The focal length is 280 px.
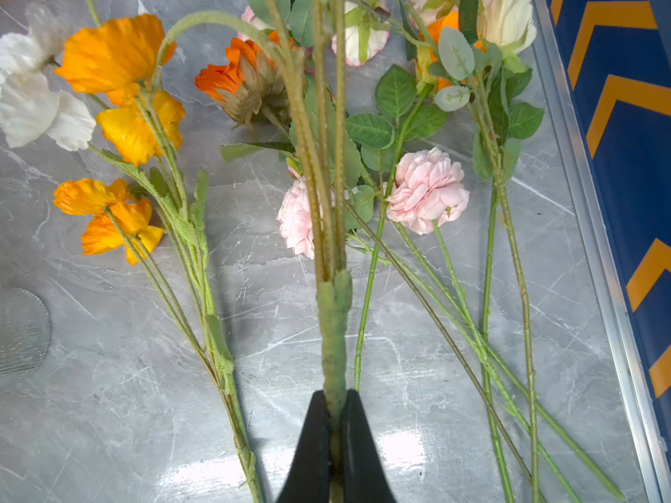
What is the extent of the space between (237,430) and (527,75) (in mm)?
411

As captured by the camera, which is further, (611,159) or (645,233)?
(611,159)

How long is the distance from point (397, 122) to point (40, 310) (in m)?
0.394

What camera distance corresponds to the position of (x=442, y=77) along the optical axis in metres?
0.240

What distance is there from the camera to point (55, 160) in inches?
11.86

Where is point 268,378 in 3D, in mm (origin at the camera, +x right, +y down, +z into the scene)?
(-63, 112, 271)

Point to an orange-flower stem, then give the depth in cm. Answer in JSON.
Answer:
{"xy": [334, 331], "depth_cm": 8.0}

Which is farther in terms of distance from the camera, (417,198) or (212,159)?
(212,159)

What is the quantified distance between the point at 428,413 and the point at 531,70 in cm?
31.9

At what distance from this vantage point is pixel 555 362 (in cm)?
26.2

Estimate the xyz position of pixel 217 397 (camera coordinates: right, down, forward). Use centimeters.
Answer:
(-11.1, 12.8, 27.1)

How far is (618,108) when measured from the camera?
11.24 inches

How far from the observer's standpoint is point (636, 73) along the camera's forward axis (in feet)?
0.866

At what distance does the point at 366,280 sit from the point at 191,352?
18.1 centimetres

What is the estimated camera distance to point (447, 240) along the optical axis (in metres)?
0.277

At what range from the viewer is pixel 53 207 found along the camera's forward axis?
296 mm

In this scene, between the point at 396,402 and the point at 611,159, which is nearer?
the point at 396,402

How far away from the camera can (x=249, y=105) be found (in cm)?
23.9
